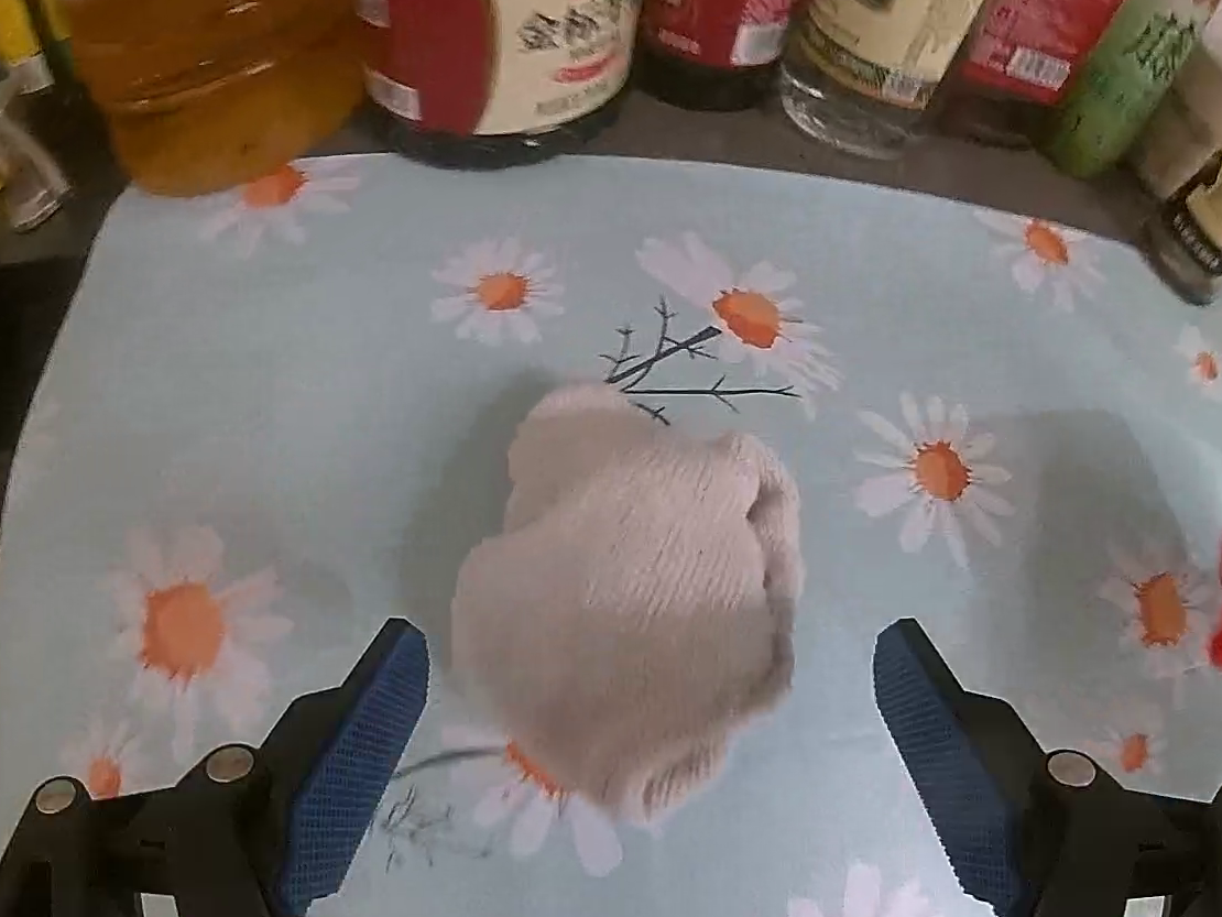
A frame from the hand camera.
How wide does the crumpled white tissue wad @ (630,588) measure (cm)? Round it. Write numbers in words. Seven centimetres.
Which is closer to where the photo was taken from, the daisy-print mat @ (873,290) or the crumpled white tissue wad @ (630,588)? The crumpled white tissue wad.
